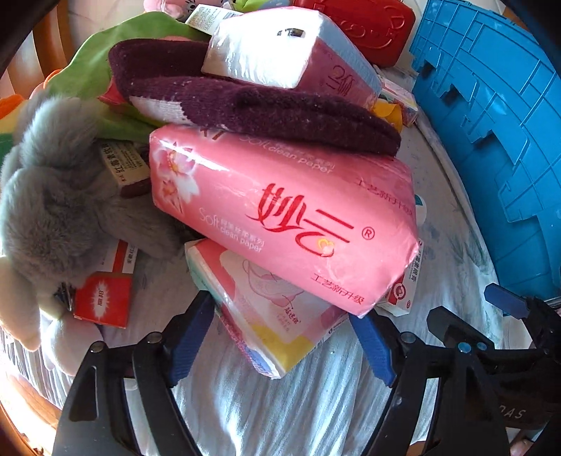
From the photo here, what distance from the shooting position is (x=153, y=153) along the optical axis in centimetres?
8.0

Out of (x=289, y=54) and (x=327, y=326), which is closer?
(x=289, y=54)

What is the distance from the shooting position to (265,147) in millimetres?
69

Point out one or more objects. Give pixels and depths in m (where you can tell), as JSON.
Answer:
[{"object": "flat tissue pack", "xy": [276, 315], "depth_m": 0.093}, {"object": "purple knit cloth", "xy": [263, 108]}, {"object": "big pink tissue pack", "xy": [280, 218], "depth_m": 0.068}, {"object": "grey plush", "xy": [52, 196]}]

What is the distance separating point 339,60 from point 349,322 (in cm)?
16.9

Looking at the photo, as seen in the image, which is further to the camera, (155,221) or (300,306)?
(155,221)

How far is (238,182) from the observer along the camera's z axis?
68mm

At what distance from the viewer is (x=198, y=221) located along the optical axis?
0.294ft

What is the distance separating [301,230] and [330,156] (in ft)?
0.091

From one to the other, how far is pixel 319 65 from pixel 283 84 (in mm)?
20

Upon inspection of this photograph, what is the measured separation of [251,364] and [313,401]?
5.4cm

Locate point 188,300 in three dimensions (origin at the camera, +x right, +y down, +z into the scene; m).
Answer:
(-0.062, 0.043, 0.134)

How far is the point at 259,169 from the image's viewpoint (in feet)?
0.211

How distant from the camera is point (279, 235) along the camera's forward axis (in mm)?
72

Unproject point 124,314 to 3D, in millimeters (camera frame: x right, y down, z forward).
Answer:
(-109, 54, 116)

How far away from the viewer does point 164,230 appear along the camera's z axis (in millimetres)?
136

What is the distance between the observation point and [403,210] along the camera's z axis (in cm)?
6.0
